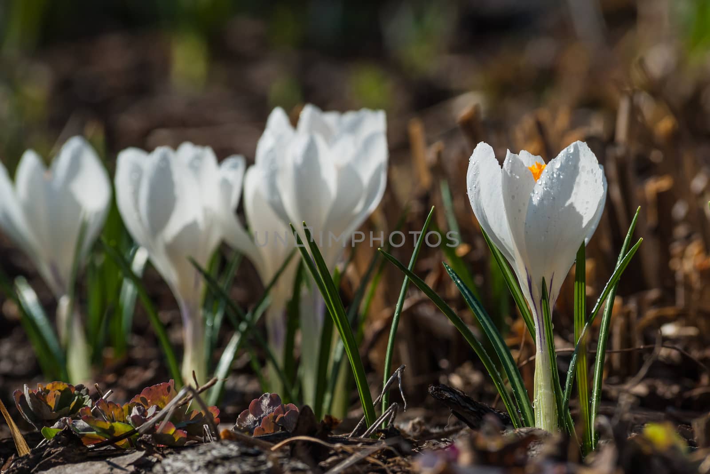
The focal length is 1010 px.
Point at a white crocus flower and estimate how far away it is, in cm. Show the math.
Pixel: (324, 188)
Endpoints: (307, 399), (328, 113)
Size in pixels = √((328 - 307)² + (399 - 113)²) = 287 px
Real size ≈ 11.8 cm
Depth = focal length · real size / size in pixels = 1010 · 11.8 / 287 = 41.5 cm
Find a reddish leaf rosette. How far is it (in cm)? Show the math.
Pixel: (268, 416)
Endpoints: (236, 420), (297, 411)
Size in pixels = √((297 - 236)² + (420 - 411)²) = 62 px
Real size ≈ 2.2 cm
Depth = focal length · real size / size in pixels = 1010 · 2.2 / 62 = 35.8 cm
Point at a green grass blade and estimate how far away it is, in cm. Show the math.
Pixel: (606, 329)
Endpoints: (593, 446), (638, 207)
Size in pixels = √((638 - 593)² + (446 - 207)²) = 243 px
Real size ≈ 8.3 cm
Depth = focal length · real size / size in pixels = 1010 · 8.3 / 243 = 34.5 cm
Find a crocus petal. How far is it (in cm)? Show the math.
Pixel: (563, 212)
Endpoints: (550, 301), (584, 143)
Size in pixels = √((584 - 550)² + (301 - 143)²) = 162 px
Real size ≈ 5.2 cm
Depth = focal length · real size / size in pixels = 1010 · 5.2 / 162 = 32.4 cm
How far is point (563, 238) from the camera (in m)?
0.33
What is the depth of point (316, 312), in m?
0.44
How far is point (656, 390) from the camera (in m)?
0.47
